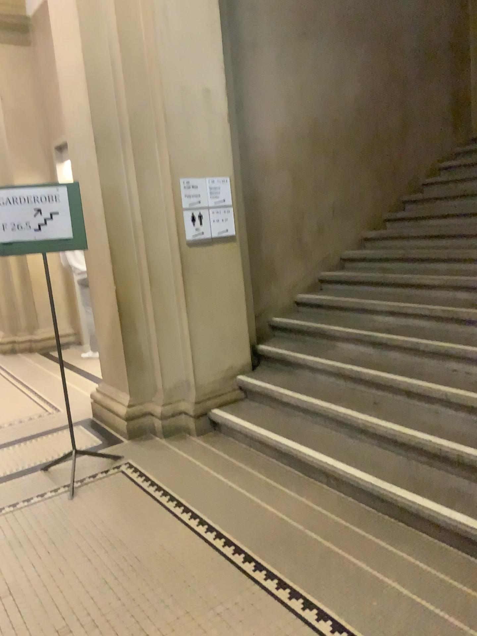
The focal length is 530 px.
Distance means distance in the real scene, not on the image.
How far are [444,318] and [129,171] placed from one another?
2364mm

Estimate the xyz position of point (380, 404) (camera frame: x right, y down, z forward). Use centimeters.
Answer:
(84, 53, 319)

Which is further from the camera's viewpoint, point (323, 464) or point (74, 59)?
point (74, 59)

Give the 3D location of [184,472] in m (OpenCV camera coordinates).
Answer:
(-0.34, 0.96, 3.28)

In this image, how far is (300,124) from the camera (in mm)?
4699

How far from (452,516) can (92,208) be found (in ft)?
9.72

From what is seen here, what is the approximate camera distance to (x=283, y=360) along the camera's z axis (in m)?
4.13

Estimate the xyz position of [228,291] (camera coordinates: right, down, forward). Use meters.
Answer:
(-0.08, -0.20, 4.07)

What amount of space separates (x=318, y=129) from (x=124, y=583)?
4.01 meters

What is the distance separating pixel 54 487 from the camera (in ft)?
10.6

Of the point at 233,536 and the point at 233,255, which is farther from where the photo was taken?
the point at 233,255

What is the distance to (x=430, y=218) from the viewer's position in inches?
194

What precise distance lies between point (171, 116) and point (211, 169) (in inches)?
17.5

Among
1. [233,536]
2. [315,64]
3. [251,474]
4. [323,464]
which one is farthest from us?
[315,64]

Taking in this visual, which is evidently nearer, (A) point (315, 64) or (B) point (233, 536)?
(B) point (233, 536)

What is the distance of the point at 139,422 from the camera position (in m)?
3.93

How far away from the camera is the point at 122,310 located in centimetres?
391

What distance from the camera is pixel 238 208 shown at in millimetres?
4227

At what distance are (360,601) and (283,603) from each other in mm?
299

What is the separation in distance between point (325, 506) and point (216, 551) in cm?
63

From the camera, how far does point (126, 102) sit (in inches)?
140

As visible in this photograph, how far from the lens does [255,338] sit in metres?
4.48

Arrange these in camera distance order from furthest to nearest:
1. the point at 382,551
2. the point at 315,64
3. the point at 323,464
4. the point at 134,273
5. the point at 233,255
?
the point at 315,64
the point at 233,255
the point at 134,273
the point at 323,464
the point at 382,551
